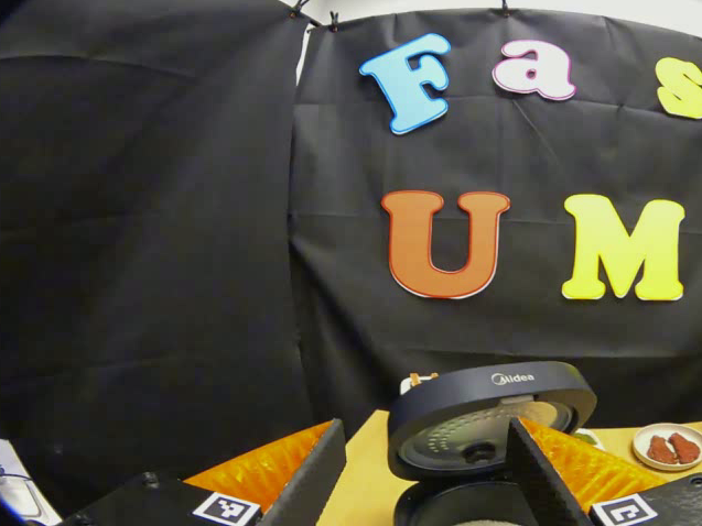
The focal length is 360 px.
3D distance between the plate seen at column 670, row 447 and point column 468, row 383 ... 623mm
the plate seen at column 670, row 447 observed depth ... 386mm
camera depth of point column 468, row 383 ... 255mm
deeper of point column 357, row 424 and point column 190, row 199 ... Point column 357, row 424
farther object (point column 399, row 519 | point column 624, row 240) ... Point column 624, row 240
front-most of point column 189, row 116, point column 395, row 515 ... Point column 395, row 515
